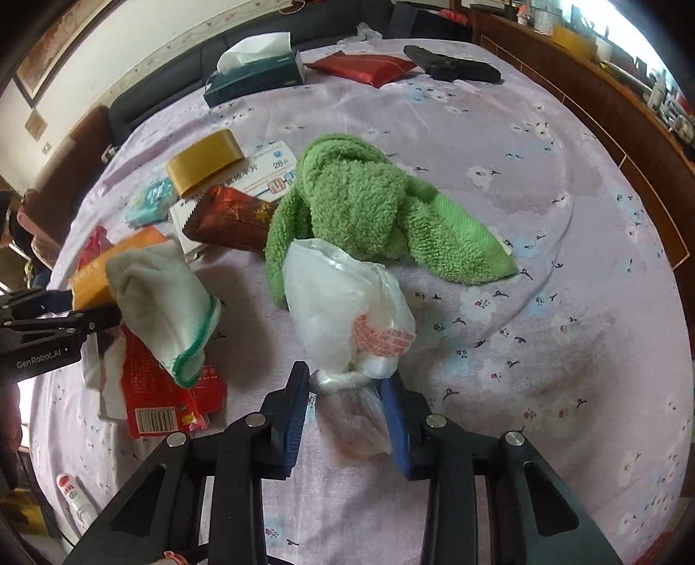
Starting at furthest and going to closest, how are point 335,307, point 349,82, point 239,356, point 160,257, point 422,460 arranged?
point 349,82, point 239,356, point 160,257, point 335,307, point 422,460

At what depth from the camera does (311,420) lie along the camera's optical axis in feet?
0.427

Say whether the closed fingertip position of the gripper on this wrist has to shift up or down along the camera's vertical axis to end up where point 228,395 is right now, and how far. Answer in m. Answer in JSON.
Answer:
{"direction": "down", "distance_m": 0.020}

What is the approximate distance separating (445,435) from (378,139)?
229mm

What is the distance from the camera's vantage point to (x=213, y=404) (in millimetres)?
135

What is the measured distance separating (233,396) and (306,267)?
0.309ft

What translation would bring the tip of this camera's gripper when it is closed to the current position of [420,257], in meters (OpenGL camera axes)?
(0.040, 0.059, -0.006)

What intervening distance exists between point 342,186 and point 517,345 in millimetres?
125

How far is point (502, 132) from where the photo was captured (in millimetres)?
191

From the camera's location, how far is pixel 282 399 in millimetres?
91

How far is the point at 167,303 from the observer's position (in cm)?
12.3

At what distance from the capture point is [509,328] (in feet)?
0.423

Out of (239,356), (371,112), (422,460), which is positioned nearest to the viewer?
(422,460)

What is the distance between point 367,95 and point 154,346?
32.3cm

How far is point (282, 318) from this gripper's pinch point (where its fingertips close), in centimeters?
5.2

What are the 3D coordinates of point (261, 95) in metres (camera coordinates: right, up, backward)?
(-0.107, 0.269, -0.262)

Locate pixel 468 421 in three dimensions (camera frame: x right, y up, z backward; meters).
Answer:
(0.064, -0.061, -0.116)

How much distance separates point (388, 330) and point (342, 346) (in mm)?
19

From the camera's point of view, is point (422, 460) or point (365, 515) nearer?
point (422, 460)

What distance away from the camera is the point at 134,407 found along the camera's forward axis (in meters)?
0.124

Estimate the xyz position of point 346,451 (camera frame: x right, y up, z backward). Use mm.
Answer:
(2, -69, -108)

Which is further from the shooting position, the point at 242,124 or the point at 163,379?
the point at 242,124

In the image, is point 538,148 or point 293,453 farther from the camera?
point 538,148

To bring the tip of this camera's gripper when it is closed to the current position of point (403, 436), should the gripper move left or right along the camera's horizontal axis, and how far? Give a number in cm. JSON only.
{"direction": "right", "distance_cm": 1.7}

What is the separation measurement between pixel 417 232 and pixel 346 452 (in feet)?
0.363

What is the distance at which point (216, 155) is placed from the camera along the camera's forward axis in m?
0.166

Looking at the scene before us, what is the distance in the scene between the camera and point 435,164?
7.23 inches
